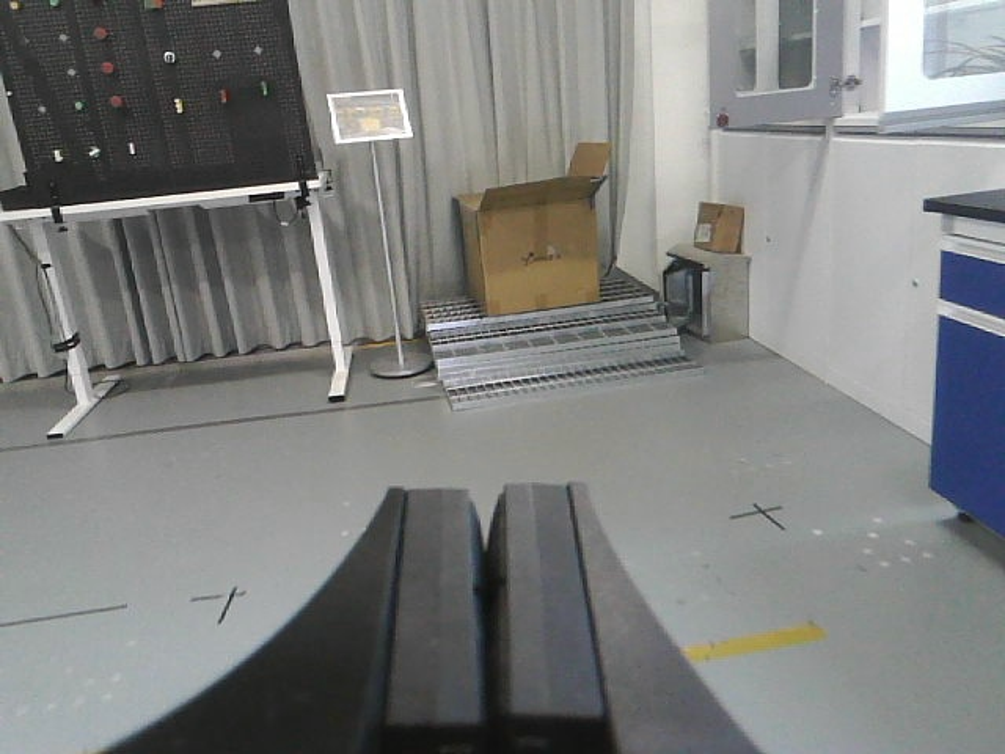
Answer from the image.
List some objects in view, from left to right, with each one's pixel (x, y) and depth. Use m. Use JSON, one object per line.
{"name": "white metal frame table", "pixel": [49, 228], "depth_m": 3.053}
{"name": "black pegboard", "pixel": [109, 99], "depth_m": 2.677}
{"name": "white sign stand", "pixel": [371, 117], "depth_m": 2.979}
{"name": "metal grating stack", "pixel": [482, 360], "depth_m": 2.961}
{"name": "gray curtain", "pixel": [498, 91], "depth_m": 3.546}
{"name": "large cardboard box", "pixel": [528, 247], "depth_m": 3.119}
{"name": "small cardboard box", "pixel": [718, 226], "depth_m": 3.212}
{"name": "gray metal box", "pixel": [726, 297], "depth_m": 3.246}
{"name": "blue drawer cabinet", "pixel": [968, 448], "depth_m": 1.684}

